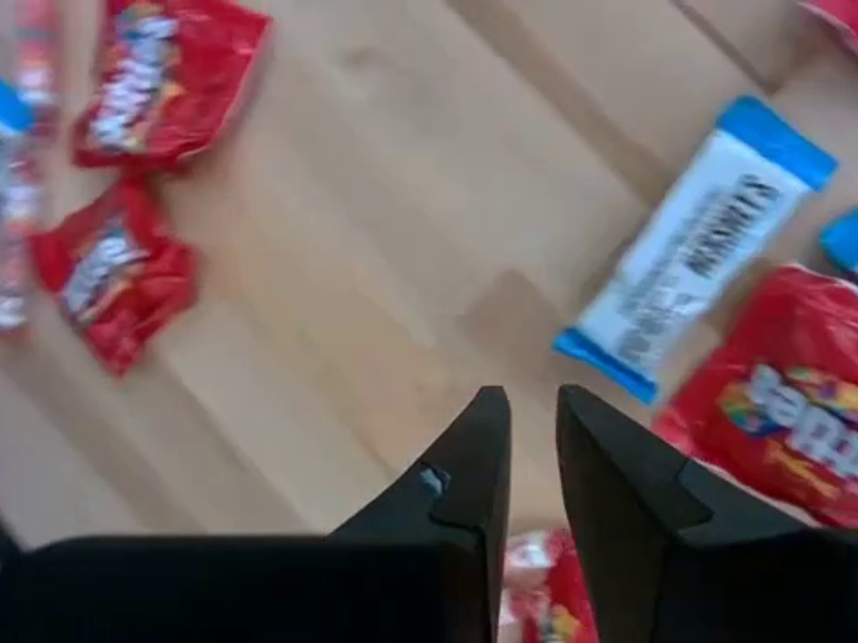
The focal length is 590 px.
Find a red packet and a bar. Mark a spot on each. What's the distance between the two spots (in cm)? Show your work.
Red packet: at (807, 429), depth ≈ 15.6 cm
Bar: at (694, 242), depth ≈ 16.4 cm
Gap across the image ≈ 5.8 cm
Depth gap = 16.4 - 15.6 = 0.8 cm
Distance = √(gap across the image² + depth gap²) = √(5.8² + 0.8²) = 5.9 cm
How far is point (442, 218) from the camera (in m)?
0.196
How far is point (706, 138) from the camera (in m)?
0.169
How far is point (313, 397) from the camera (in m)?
0.222
